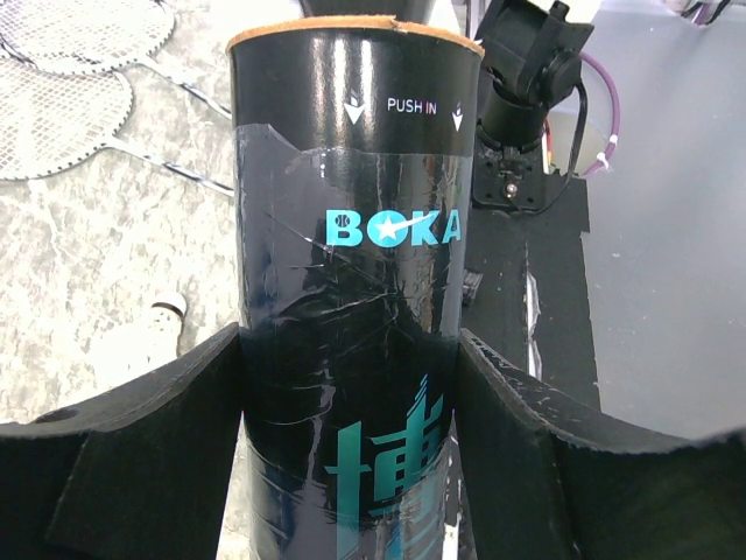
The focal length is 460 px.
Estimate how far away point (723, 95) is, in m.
0.522
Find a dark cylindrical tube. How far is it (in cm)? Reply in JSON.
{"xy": [356, 107], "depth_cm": 9.2}
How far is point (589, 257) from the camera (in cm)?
41.7
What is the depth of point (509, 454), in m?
0.086
